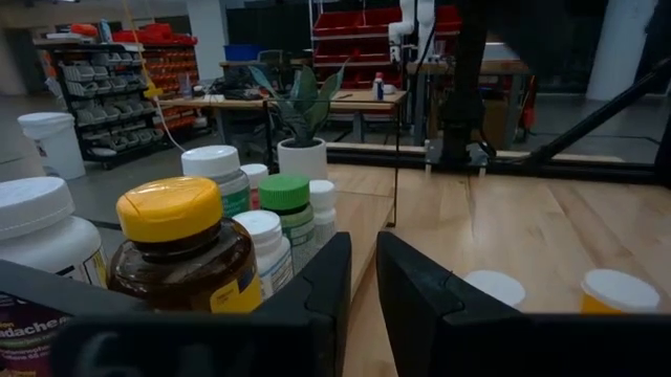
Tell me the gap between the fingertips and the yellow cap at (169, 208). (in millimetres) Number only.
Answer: 95
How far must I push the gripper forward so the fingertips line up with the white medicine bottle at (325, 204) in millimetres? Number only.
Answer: 195
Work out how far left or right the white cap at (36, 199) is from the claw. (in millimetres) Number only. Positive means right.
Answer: -175
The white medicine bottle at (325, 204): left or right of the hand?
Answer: left
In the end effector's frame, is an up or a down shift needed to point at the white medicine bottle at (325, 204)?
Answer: down
